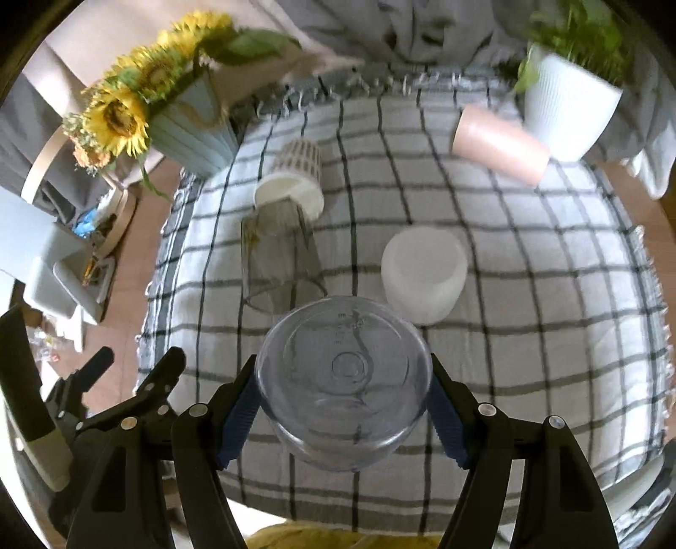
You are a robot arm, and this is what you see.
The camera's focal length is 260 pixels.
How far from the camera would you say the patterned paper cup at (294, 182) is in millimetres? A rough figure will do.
222 mm.
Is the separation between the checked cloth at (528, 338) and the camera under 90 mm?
No.
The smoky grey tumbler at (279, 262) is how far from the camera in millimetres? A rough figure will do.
204 mm.
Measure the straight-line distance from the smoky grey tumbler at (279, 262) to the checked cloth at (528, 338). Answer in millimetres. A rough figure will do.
225 mm.
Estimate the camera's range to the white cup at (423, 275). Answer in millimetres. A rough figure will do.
163 mm.
